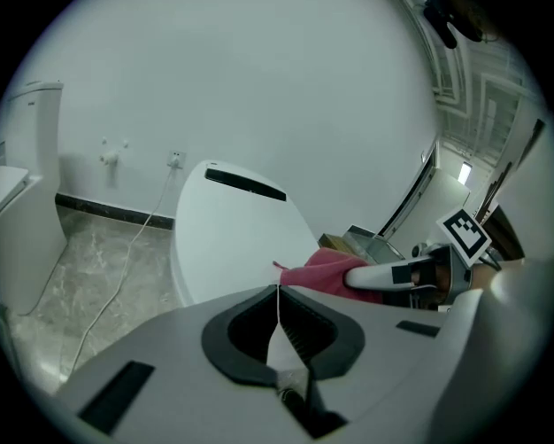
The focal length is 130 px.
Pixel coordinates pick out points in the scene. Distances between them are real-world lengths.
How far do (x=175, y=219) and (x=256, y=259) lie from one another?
6.67 inches

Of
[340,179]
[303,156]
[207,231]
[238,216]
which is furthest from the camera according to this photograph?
[340,179]

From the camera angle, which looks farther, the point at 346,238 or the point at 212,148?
the point at 346,238

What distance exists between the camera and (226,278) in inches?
7.51

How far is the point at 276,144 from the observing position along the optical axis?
0.64 meters

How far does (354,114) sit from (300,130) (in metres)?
0.42

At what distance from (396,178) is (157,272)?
222.3 cm

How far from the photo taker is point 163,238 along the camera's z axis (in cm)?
62.4

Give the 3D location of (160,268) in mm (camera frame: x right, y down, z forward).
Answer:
(-561, 223, 504)

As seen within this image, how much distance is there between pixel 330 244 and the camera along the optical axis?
1210 millimetres

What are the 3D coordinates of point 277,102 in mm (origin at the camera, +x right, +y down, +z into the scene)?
(3, -572, 513)

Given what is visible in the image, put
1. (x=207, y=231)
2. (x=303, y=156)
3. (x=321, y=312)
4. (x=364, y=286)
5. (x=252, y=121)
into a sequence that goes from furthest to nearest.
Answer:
(x=303, y=156)
(x=252, y=121)
(x=207, y=231)
(x=364, y=286)
(x=321, y=312)

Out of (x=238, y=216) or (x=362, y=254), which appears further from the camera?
(x=362, y=254)

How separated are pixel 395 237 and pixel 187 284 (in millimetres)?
3461

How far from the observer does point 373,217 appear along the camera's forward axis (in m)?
1.50

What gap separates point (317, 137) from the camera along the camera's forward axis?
687 millimetres

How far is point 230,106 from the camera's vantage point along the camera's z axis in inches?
18.37

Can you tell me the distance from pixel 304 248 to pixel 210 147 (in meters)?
0.60

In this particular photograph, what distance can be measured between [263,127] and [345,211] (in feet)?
3.33

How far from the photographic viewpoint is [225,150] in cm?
57.5

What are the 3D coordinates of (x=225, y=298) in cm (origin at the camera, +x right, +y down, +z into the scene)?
(-3.5, 5.2, 8.1)

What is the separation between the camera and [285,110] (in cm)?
54.7

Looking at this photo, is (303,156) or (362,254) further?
(362,254)
